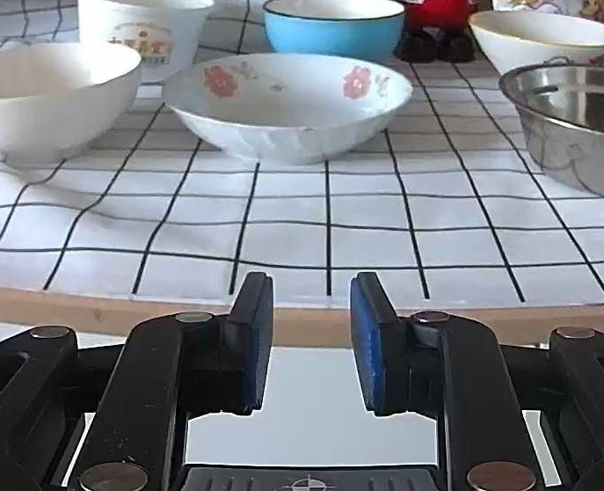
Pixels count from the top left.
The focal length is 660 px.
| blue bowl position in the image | (333,24) |
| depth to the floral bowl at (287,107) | 21.3 in |
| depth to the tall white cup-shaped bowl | 22.1 in |
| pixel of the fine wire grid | not visible |
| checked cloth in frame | yes |
